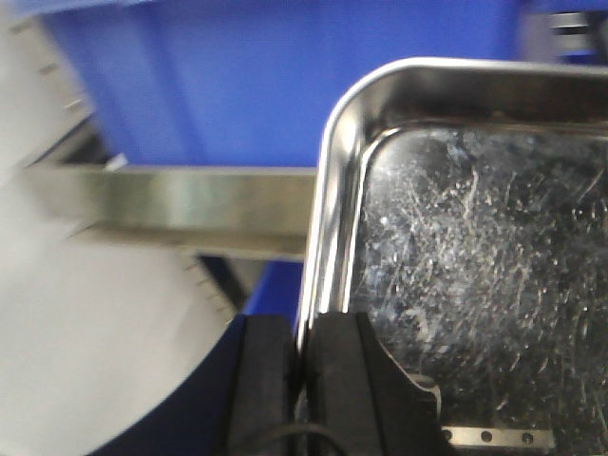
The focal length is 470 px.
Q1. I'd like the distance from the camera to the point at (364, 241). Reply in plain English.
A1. The z-distance from the camera to the point at (364, 241) is 0.137m.

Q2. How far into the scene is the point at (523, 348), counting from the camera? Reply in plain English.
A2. The picture puts the point at (523, 348) at a depth of 0.127m.

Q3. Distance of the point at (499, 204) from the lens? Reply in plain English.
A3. The camera's distance to the point at (499, 204) comes out to 0.125m.

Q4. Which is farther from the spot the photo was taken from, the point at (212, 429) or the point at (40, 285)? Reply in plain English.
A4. Between the point at (212, 429) and the point at (40, 285), the object deeper in the scene is the point at (40, 285).

